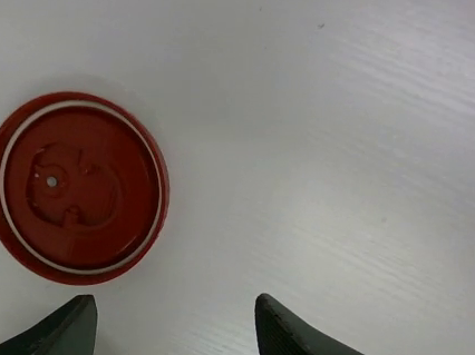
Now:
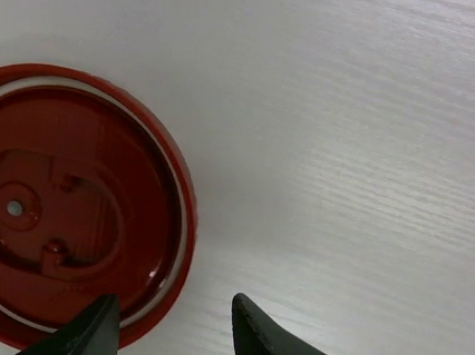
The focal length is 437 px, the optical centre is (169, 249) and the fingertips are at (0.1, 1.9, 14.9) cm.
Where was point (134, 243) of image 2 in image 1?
[126, 212]
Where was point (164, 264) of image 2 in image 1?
[144, 228]
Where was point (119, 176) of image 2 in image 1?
[123, 169]
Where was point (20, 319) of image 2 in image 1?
[41, 258]
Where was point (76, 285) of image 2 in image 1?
[84, 237]
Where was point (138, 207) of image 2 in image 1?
[132, 190]
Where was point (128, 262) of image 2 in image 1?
[121, 224]
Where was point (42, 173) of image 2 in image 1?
[74, 160]
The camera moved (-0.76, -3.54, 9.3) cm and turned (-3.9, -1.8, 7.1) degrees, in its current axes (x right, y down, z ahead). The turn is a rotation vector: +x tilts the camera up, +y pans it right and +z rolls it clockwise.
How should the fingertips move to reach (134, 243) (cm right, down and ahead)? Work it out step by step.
Same point in image 1: (126, 212)
Lens distortion: small
Corrected for the turn = (126, 212) rotated by (3.9, 1.8, -7.1) degrees = (133, 187)
Disparity in y = 187 − 243 = -56 px
Pixels from centre = 187 − 249 = -62 px
Depth = (focal length × move down − pixels from centre × move ahead) / disparity = (437 × (-3.54) − (-62) × 9.3) / (-56) = (-1546.98 − (-576.6)) / (-56) = -970.38 / (-56) = 17.3 cm
Right of the camera = (x − centre x) × depth / focal length = (134 − 169) × 17.3 / 437 = -1.4 cm
Down from the camera = (y − centre y) × depth / focal length = (243 − 249) × 17.3 / 437 = -0.2 cm
Offset = (right, down, depth) − fingertips = (-1.4, -0.2, 17.3) − (0.1, 1.9, 14.9) = (-1.5, -2.1, 2.4) cm
Is that point where the fingertips would close? no
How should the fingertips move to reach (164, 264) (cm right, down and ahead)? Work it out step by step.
Same point in image 1: (144, 228)
Lens distortion: small
Corrected for the turn = (144, 228) rotated by (3.9, 1.8, -7.1) degrees = (153, 201)
Disparity in y = 201 − 264 = -63 px
Pixels from centre = 201 − 249 = -48 px
Depth = (focal length × move down − pixels from centre × move ahead) / disparity = (437 × (-3.54) − (-48) × 9.3) / (-63) = (-1546.98 − (-446.4)) / (-63) = -1100.58 / (-63) = 17.5 cm
Right of the camera = (x − centre x) × depth / focal length = (164 − 169) × 17.5 / 437 = -0.2 cm
Down from the camera = (y − centre y) × depth / focal length = (264 − 249) × 17.5 / 437 = 0.6 cm
Offset = (right, down, depth) − fingertips = (-0.2, 0.6, 17.5) − (0.1, 1.9, 14.9) = (-0.3, -1.3, 2.6) cm
Is that point where the fingertips would close? no
